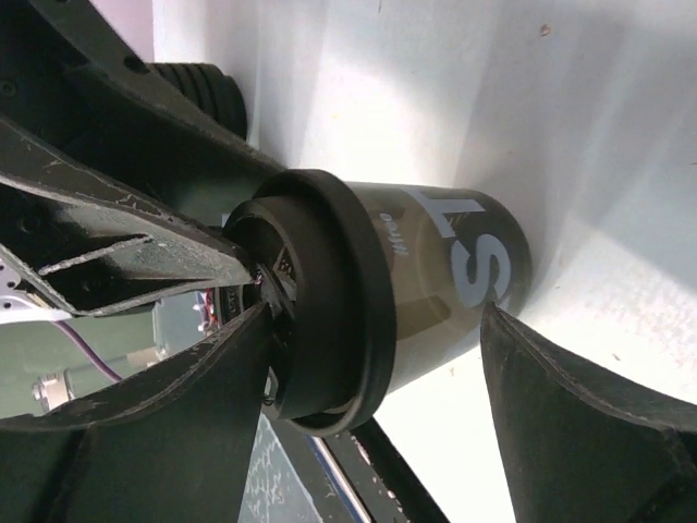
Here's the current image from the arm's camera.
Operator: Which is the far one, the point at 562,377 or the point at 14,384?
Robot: The point at 14,384.
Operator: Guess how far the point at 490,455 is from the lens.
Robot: About 230mm.
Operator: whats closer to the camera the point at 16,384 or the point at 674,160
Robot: The point at 674,160.
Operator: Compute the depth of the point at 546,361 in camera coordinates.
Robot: About 96mm.
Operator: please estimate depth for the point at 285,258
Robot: About 135mm.
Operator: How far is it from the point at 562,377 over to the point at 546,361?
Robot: About 9mm.
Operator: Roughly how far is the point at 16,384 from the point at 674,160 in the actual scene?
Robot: About 1018mm.
